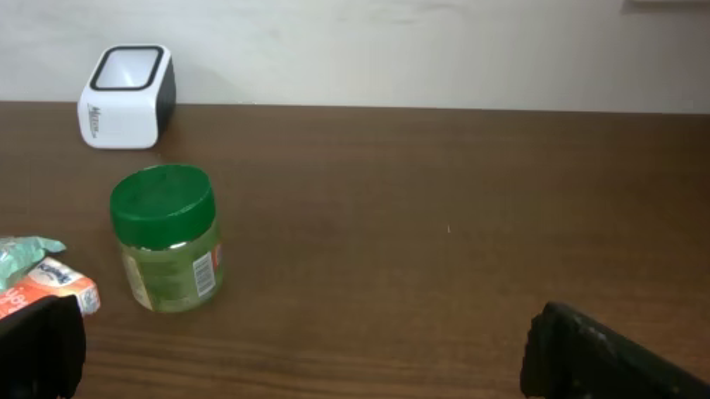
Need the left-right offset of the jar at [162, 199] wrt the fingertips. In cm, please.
Around 8.7 centimeters left.
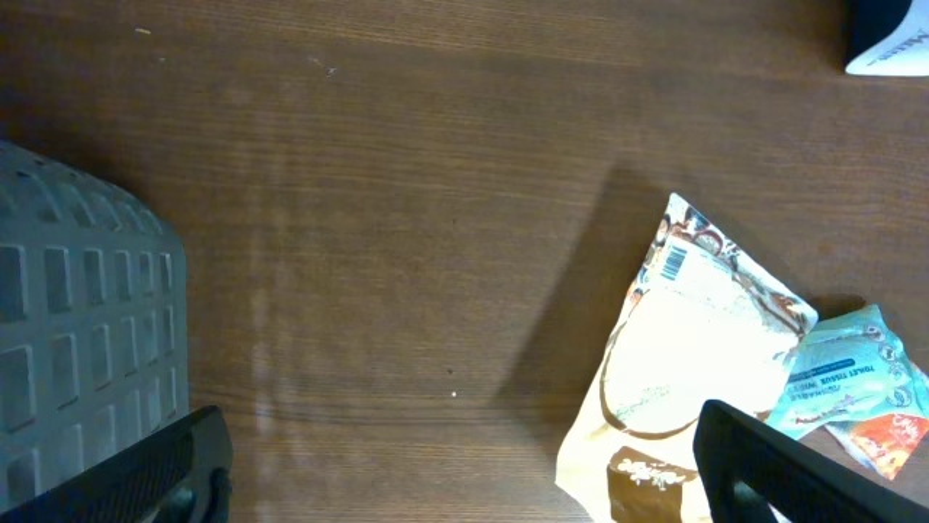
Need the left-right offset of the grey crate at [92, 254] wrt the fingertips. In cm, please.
Around 17.1 centimeters left.
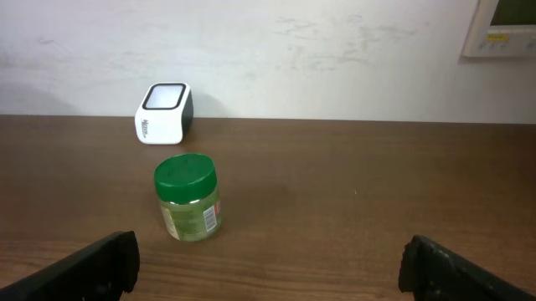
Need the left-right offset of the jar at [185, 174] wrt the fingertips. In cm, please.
Around 8.7 centimeters left.
